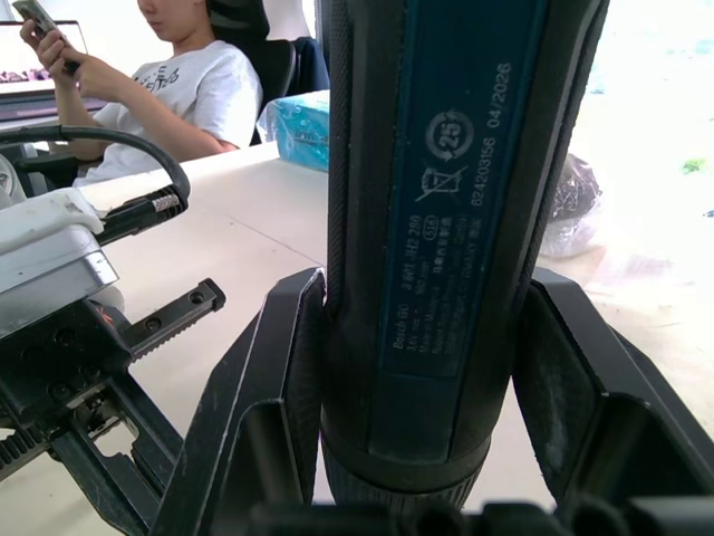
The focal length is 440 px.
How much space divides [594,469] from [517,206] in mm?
39

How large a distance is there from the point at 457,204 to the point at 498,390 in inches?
1.53

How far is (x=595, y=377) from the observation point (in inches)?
2.30

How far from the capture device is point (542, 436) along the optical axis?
0.070 meters

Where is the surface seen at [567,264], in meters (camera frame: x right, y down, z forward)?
(0.183, -0.001, 0.376)

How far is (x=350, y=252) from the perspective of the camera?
0.069 m

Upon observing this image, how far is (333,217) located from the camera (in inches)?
2.76

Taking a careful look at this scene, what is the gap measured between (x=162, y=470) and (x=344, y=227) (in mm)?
106

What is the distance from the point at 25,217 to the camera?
0.363 ft

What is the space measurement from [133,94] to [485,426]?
0.981 m

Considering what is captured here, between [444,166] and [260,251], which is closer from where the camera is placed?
[444,166]

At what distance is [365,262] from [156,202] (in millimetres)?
123

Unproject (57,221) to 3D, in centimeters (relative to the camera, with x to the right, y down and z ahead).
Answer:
(-7.8, -1.2, 11.3)

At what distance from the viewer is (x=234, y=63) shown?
983mm

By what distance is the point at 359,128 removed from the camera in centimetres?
6.1

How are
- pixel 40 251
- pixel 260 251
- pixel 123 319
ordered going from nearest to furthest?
pixel 40 251 < pixel 123 319 < pixel 260 251

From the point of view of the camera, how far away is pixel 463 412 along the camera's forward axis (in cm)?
7.7

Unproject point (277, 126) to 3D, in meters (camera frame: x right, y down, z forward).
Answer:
(-0.122, -0.216, 0.676)

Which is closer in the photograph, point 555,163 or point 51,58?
point 555,163

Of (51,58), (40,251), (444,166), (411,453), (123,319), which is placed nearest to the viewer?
(444,166)

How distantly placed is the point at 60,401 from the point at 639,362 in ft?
0.502

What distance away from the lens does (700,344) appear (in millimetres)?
289

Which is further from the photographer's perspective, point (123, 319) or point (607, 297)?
point (607, 297)
